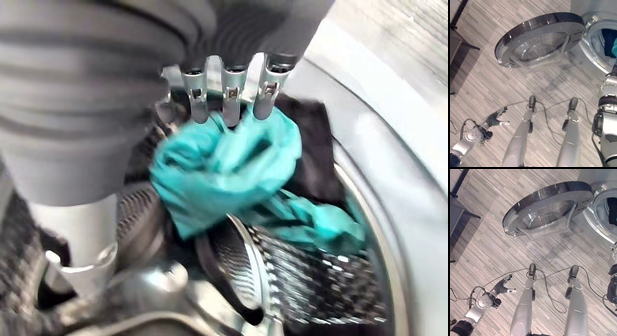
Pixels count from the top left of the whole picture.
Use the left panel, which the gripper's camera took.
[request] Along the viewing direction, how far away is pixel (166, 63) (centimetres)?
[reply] Roughly 6.4 centimetres.
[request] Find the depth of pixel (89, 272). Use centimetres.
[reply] Pixel (89, 272) sits about 7.7 centimetres away.
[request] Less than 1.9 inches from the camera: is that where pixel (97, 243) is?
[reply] nope
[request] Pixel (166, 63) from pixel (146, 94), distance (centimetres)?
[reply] Approximately 1.2 centimetres.
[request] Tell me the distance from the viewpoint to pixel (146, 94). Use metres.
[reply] Roughly 0.061 metres from the viewpoint.
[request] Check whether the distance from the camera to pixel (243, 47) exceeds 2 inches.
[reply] yep
